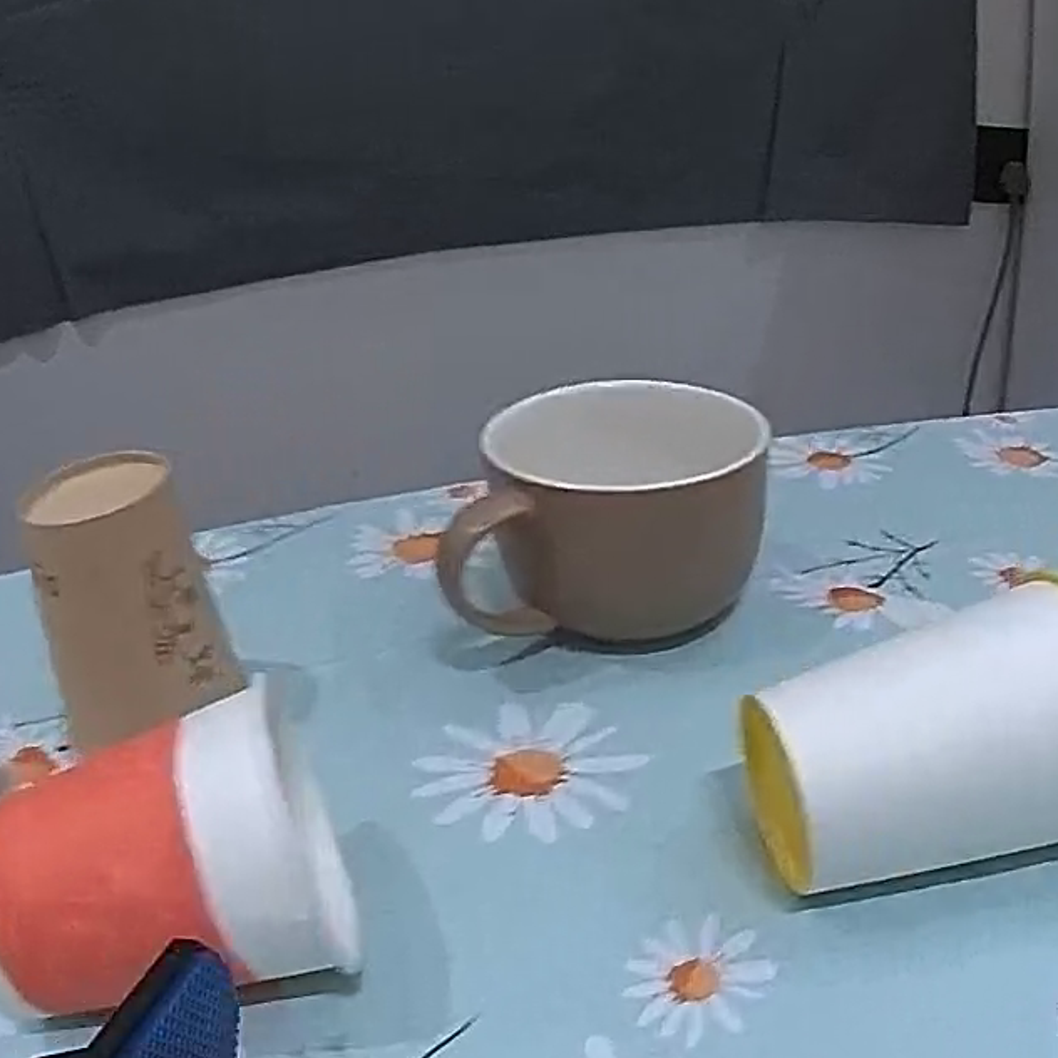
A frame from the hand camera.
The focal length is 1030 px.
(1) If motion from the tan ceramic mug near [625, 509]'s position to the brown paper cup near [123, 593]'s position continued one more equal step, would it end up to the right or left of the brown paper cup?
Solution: left
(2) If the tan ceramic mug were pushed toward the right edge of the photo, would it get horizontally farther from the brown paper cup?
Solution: yes
